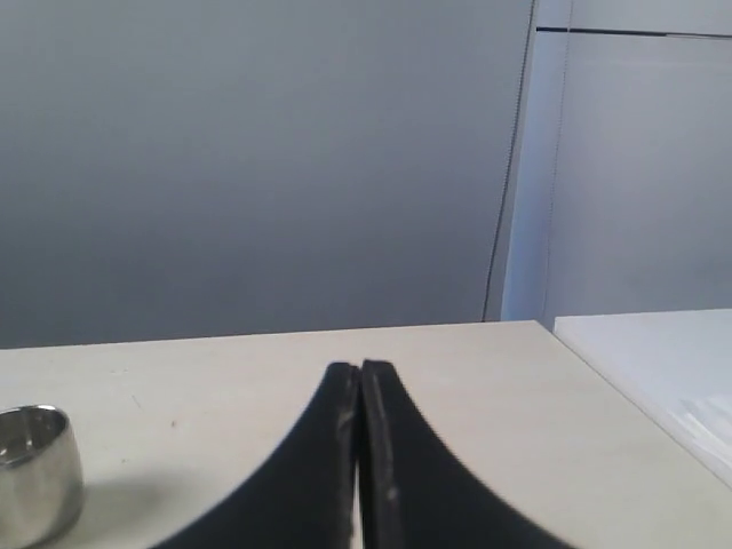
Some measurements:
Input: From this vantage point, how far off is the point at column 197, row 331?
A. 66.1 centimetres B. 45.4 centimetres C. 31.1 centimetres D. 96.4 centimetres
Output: D
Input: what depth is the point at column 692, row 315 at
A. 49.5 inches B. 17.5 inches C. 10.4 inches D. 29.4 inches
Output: D
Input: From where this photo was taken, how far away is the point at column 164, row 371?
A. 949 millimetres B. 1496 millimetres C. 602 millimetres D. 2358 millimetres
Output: C
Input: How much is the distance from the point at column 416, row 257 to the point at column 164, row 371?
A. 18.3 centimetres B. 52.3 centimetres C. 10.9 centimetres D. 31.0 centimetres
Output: B
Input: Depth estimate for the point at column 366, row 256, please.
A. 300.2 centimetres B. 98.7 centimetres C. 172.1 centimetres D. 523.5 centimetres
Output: B
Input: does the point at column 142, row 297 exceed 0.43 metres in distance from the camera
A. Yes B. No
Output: A
